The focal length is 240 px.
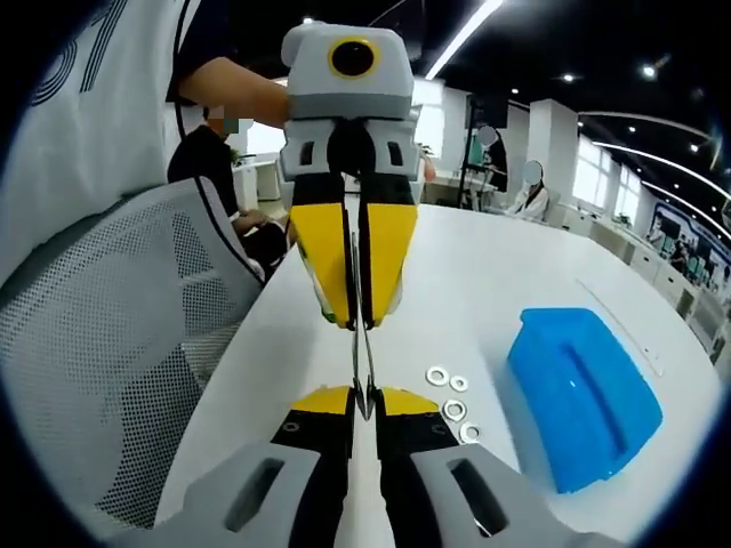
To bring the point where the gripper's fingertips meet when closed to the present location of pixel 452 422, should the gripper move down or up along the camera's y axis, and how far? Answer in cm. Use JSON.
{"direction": "down", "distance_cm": 4.4}

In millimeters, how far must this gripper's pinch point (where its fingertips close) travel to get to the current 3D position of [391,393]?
30

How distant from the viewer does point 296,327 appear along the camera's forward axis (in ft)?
0.76

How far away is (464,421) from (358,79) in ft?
0.79

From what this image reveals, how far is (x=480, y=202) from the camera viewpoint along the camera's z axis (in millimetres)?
2123

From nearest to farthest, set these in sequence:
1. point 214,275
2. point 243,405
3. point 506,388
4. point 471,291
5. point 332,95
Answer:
point 332,95
point 243,405
point 506,388
point 214,275
point 471,291

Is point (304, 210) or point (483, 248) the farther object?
point (483, 248)

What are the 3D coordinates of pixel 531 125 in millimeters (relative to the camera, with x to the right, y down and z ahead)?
(2924, -2759, 2899)

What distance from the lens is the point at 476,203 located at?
210.8 cm

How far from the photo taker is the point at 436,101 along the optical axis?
325.0 centimetres

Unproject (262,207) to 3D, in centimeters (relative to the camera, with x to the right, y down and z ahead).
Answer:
(-171.5, -118.4, 356.4)

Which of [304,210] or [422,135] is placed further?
[422,135]

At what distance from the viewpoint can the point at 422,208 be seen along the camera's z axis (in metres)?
0.70

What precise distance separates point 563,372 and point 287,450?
0.580 ft

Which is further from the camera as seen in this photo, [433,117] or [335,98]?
[433,117]

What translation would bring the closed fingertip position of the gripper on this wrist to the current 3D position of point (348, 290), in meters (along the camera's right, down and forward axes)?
(-0.010, -0.058, -0.042)

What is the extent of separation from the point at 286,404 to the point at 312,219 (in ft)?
0.45

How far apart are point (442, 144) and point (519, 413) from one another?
173.04 inches

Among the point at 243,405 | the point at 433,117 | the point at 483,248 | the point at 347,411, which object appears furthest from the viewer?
the point at 433,117

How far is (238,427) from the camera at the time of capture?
0.426 ft

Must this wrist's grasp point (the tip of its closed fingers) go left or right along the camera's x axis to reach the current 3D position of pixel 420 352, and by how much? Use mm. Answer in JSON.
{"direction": "right", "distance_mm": 45}

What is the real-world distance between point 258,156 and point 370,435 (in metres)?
4.98

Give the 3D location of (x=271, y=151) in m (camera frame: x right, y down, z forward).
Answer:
(-1.856, -2.484, 3.945)

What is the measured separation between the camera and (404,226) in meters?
0.09

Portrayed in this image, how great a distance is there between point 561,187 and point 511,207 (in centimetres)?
222.4

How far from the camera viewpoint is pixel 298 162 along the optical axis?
0.345 ft

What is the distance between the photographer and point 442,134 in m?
3.51
